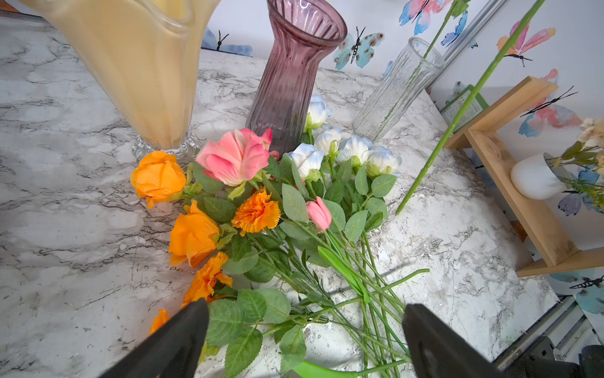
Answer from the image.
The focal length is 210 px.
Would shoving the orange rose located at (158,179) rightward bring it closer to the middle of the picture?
yes

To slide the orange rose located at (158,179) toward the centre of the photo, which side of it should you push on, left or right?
left

